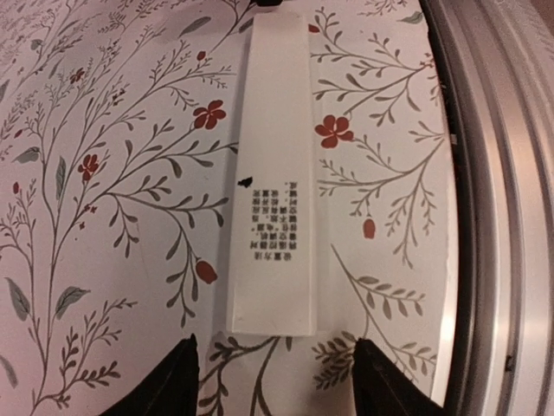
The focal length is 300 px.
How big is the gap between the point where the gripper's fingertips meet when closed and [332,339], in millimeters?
25

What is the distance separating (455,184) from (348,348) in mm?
91

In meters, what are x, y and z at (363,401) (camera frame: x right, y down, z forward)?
(0.028, 0.063, 0.078)

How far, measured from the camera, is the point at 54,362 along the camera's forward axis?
0.106 m

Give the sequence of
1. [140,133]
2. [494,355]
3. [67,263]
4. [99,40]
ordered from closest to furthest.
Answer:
[494,355] < [67,263] < [140,133] < [99,40]

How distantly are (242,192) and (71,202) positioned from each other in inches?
4.03

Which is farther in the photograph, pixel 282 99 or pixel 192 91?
pixel 192 91

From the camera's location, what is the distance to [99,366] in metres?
0.105

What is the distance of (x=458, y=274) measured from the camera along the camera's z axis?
11.4 centimetres

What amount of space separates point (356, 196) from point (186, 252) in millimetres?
76

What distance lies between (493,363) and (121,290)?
0.560ft

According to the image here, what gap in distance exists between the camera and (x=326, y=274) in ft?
0.374

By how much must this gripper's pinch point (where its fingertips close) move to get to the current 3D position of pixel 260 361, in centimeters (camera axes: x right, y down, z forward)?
(-0.6, 0.9, 1.0)

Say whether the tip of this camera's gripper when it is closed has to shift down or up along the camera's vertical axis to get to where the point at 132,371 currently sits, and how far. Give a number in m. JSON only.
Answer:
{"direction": "down", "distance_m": 0.021}

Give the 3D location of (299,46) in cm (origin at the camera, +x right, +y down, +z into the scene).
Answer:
(1.3, -8.2, 13.9)

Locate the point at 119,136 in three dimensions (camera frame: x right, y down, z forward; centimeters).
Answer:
(-8.6, -3.7, 14.4)

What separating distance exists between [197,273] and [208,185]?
0.039 metres

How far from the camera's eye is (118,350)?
4.24 inches

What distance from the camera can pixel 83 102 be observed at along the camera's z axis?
15.7cm

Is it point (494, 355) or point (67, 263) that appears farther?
point (67, 263)

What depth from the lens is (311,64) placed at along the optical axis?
15.0 cm

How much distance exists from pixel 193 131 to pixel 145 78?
0.190 ft

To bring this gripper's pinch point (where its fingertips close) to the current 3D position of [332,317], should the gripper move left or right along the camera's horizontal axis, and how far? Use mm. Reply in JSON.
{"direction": "right", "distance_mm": 22}

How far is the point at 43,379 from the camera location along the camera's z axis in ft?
0.336

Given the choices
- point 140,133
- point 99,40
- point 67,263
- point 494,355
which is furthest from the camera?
point 99,40

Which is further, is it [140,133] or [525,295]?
[140,133]

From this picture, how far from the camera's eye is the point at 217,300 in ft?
0.372
